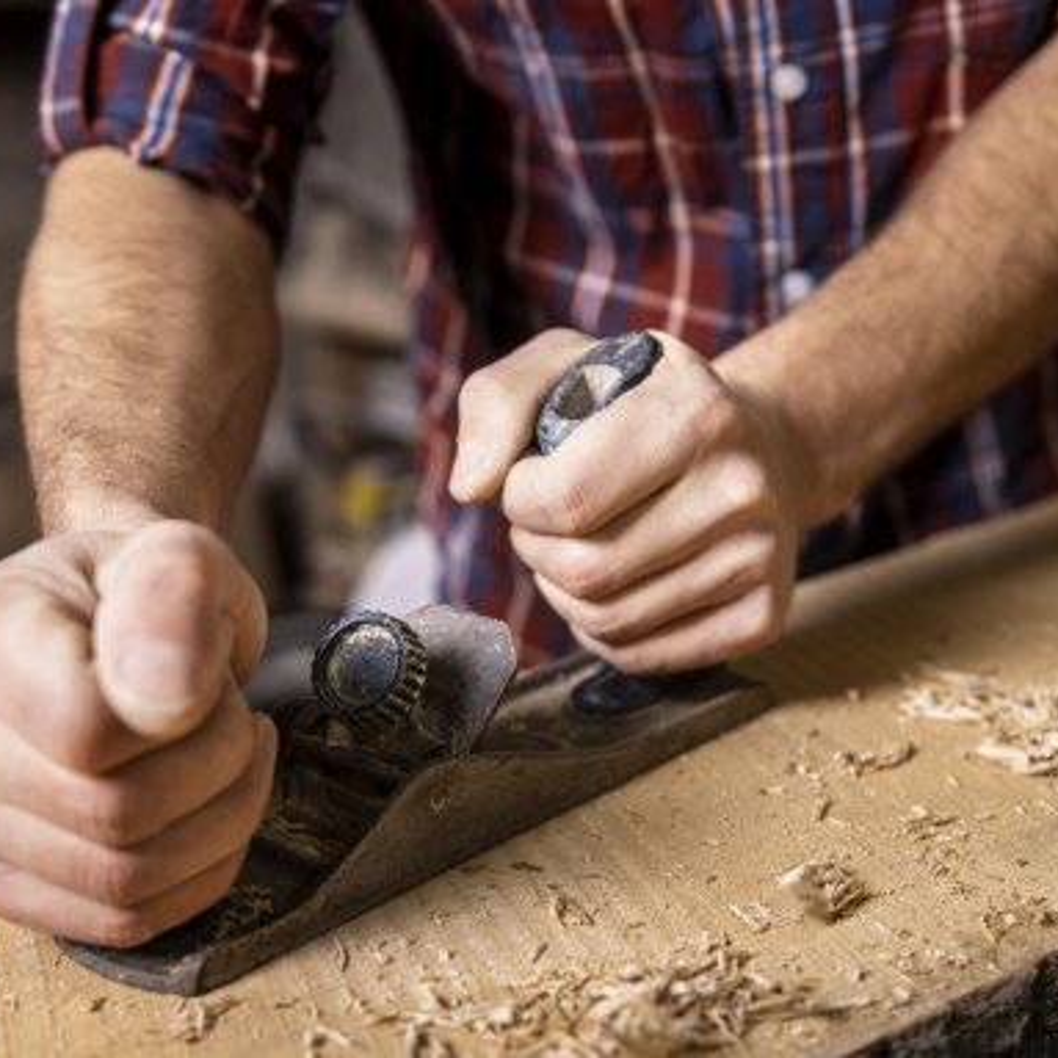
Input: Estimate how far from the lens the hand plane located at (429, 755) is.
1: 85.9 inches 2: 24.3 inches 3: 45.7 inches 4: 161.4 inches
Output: 2
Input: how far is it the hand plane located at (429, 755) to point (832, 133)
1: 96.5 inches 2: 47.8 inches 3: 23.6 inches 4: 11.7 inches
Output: 4
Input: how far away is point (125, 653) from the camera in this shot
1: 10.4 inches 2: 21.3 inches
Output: 2
